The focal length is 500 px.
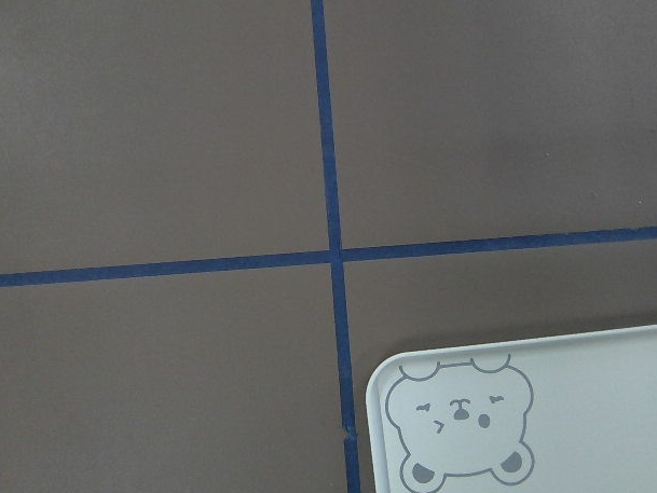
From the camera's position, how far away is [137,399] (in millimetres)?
384

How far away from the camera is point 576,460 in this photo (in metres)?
0.38

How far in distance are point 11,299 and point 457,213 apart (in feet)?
1.16

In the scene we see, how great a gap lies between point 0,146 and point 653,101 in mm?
521

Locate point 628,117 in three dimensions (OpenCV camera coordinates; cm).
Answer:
(24.0, -10.4, 40.2)

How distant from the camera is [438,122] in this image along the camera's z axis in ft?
1.31

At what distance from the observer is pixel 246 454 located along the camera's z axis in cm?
38.2

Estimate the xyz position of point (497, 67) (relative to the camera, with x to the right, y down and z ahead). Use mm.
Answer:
(136, -143, 403)

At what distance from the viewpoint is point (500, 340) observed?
38.9cm

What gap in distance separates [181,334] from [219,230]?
8.6cm

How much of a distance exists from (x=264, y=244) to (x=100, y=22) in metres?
0.22

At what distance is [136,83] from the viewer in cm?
39.9

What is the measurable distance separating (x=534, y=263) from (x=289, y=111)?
0.23m

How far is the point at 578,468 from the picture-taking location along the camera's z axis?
38.0 centimetres

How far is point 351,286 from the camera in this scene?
15.39 inches

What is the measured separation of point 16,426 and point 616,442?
0.46 metres

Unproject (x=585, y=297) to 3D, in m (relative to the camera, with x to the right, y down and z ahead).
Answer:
(0.201, 0.040, 0.392)

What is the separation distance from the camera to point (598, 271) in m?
0.39
